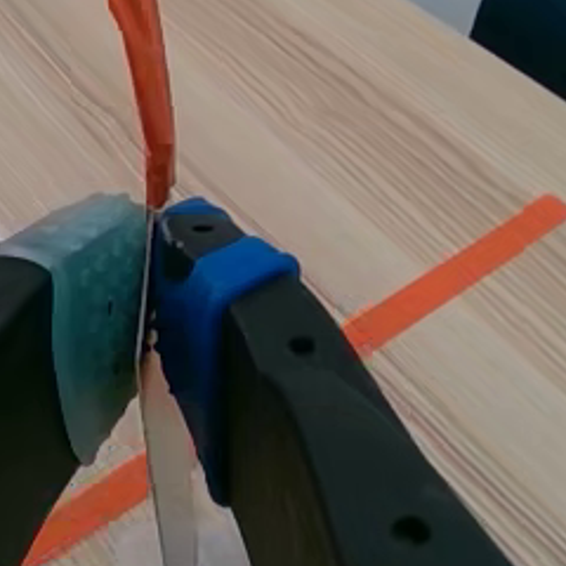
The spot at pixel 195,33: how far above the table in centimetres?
0.0 centimetres
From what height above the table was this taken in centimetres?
37.4 centimetres
